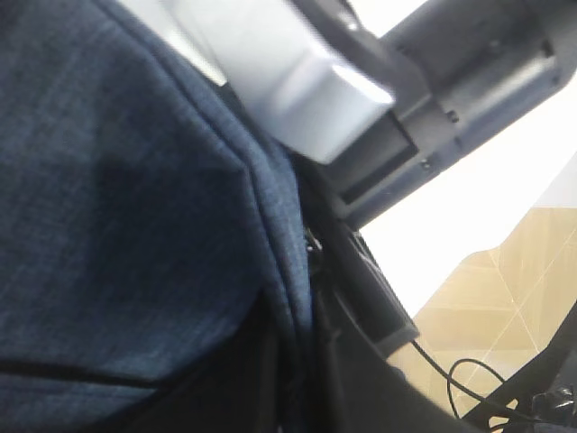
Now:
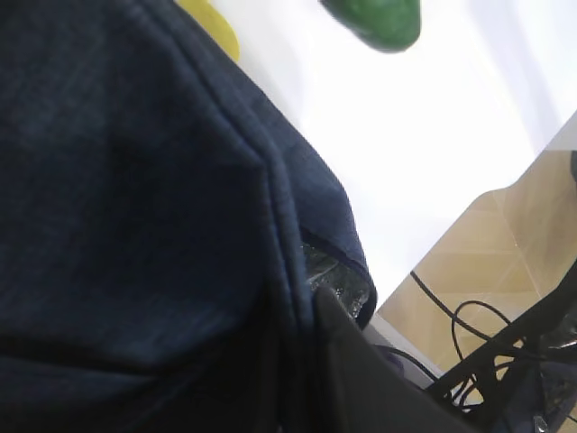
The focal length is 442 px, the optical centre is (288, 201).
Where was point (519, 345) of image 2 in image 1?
[513, 405]
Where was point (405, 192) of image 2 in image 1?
[396, 249]
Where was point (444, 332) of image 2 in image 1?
[441, 392]
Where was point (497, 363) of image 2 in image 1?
[492, 425]
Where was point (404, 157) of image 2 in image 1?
[395, 215]
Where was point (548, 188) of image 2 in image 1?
[541, 245]
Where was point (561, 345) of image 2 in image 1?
[554, 406]
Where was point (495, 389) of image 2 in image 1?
out of view
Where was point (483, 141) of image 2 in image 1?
[471, 202]
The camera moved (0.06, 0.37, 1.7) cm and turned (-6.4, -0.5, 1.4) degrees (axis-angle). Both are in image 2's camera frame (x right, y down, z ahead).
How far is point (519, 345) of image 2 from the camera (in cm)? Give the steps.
Same point in image 1: (513, 405)
Lens distortion: small
With the camera's turn undone = (513, 405) rotated by (6.4, 0.5, -1.4) degrees = (512, 343)
Shift in x = 512 - 519 = -7 px, too small to triangulate
Depth ~ 52.0 cm
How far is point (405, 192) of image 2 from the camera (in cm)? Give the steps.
Same point in image 1: (396, 249)
Lens distortion: small
With the camera's turn undone = (396, 249) rotated by (6.4, 0.5, -1.4) degrees = (400, 197)
Shift in x = 400 - 405 = -5 px, too small to triangulate
Depth ~ 37.4 cm
